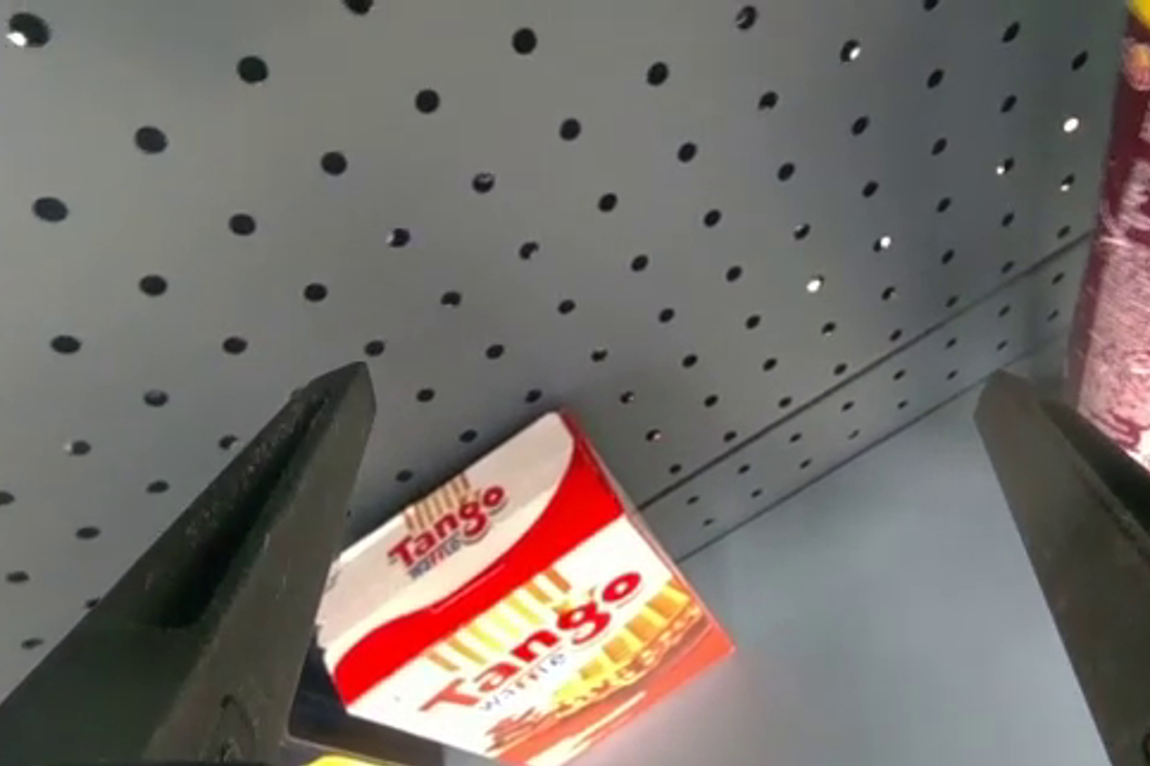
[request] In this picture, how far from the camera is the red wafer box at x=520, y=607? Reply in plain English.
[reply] Judging by eye, the red wafer box at x=520, y=607 is 22.9 centimetres from the camera.
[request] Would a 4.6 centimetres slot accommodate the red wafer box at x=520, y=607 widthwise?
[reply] no
